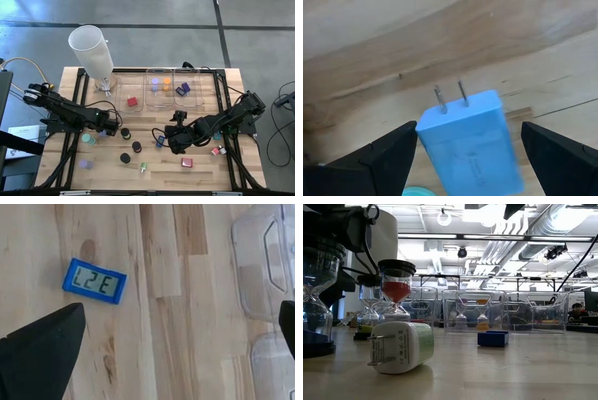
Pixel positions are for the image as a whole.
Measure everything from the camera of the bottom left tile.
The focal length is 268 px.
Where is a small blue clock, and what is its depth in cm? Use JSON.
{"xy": [93, 283], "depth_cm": 29.1}
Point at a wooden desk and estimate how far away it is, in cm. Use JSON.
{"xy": [165, 357], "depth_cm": 31.7}
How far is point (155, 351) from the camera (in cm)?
31.4
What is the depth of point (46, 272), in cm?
28.8
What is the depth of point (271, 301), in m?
0.375
